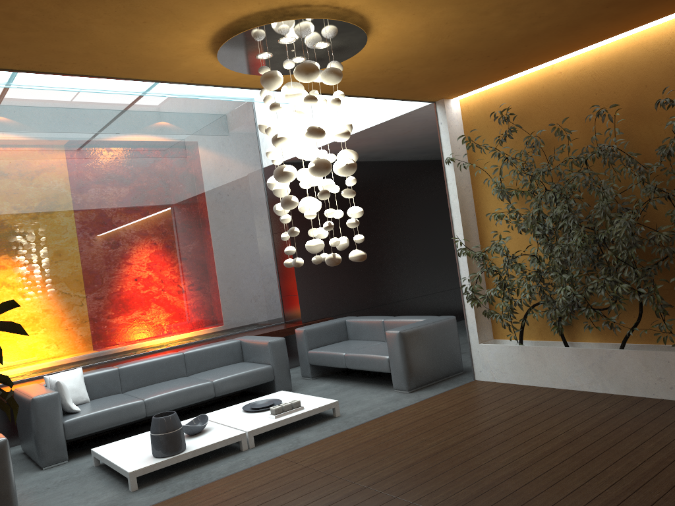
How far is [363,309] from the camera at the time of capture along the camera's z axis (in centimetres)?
937

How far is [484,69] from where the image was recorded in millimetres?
5255

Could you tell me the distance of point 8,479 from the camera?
12.5 ft

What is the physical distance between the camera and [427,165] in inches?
417

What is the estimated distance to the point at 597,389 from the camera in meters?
5.15

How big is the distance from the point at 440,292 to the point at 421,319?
3.85 m

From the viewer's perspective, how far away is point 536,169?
5.35 metres

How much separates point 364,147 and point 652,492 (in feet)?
19.9

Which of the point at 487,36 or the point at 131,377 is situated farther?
the point at 131,377

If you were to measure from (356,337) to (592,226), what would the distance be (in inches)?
140

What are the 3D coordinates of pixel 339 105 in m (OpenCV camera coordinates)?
(0.01, -0.95, 3.76)

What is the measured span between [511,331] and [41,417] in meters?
4.47

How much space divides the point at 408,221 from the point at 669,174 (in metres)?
5.63

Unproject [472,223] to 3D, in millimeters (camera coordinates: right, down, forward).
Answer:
(1436, -312, 6227)

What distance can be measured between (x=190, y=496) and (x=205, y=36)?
3.09m

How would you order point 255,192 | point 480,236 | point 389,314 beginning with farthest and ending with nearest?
point 389,314 → point 255,192 → point 480,236

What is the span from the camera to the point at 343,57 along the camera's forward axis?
4.19 metres

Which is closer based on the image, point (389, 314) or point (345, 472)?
point (345, 472)

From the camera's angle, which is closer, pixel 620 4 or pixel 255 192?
pixel 620 4

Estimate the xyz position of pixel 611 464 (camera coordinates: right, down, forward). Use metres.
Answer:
(1.70, 1.31, 3.62)

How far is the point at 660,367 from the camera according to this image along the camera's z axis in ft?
15.5

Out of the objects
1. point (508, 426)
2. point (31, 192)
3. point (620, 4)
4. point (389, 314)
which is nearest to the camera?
point (620, 4)

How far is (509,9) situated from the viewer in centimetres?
391
